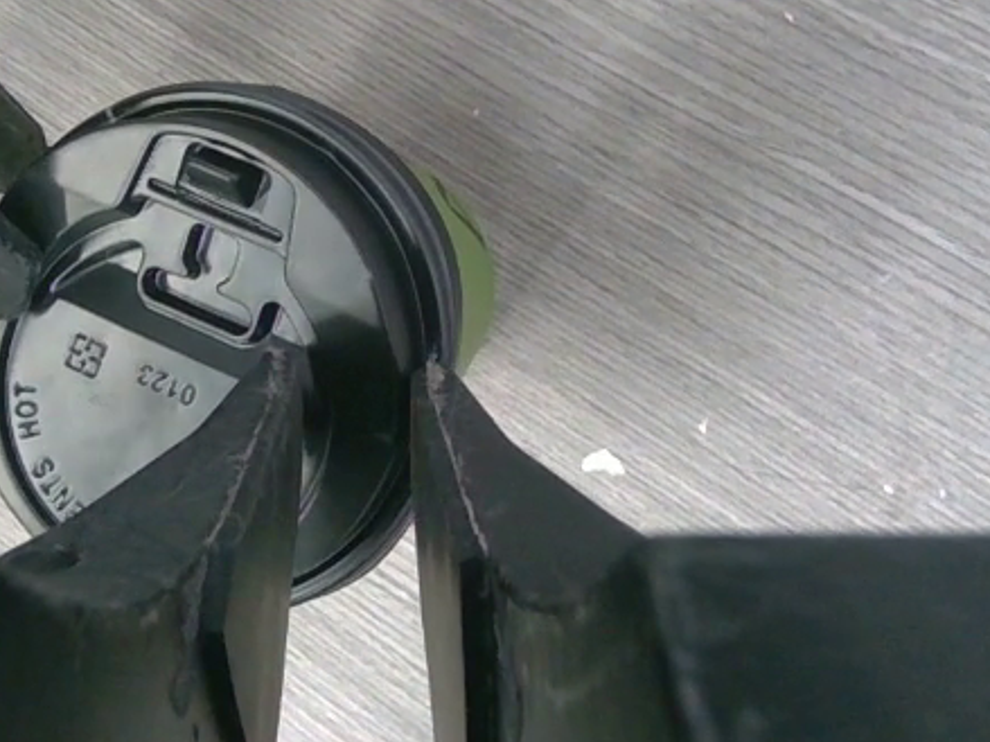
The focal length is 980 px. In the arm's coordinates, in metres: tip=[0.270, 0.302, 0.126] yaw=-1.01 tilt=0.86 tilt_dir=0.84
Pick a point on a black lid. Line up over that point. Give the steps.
Black lid: at (235, 226)
Spot straight below the gripper: (354, 385)
Gap right in the image ~ -0.018 m
Gap up in the image ~ 0.024 m
Image right, in the arm's axes = (cos(yaw), sin(yaw)) = (cos(-1.01), sin(-1.01)) = (0.532, -0.847)
Image up, in the arm's axes = (-sin(yaw), cos(yaw)) = (0.847, 0.532)
Move = gap right * image right + gap up * image up = -0.018 * (0.532, -0.847) + 0.024 * (0.847, 0.532) = (0.011, 0.028) m
Goal = tip + move = (0.270, 0.302) + (0.011, 0.028) = (0.281, 0.330) m
Length of the move = sqrt(0.011**2 + 0.028**2) = 0.030 m
Lined up to begin with (within 0.02 m)? 0.030 >= 0.02, so no
